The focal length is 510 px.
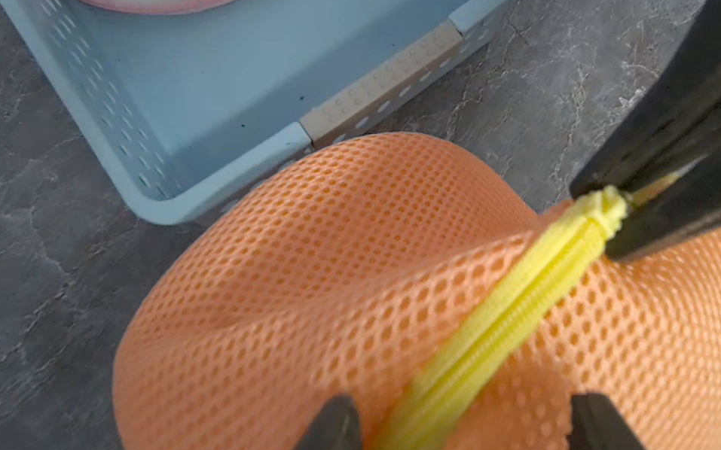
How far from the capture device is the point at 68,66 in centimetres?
23.3

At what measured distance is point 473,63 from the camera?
30.0cm

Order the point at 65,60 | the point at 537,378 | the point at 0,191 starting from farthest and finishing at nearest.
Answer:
the point at 0,191, the point at 65,60, the point at 537,378

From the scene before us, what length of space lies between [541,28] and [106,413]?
0.303m

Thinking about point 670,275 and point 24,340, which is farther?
point 24,340

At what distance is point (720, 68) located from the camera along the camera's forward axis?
73 mm

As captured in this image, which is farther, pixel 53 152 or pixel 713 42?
pixel 53 152

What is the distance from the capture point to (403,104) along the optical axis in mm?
298

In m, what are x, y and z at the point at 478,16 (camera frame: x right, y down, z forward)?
(0.054, -0.089, 0.216)

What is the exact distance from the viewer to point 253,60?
0.303 meters

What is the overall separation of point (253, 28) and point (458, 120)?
0.133 meters

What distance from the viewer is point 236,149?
0.964ft

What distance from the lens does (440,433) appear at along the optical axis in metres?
0.093

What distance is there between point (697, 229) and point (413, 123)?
22.0 centimetres

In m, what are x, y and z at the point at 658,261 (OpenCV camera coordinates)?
(0.064, 0.008, 0.102)

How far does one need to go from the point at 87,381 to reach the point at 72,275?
0.158 feet

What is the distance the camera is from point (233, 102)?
0.981ft

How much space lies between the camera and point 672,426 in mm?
101

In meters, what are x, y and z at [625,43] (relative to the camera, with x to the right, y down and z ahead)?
(0.176, -0.112, 0.299)

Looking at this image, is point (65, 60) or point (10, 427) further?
point (10, 427)

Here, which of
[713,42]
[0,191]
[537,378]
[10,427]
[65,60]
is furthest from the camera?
[0,191]

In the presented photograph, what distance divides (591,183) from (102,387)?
0.256m
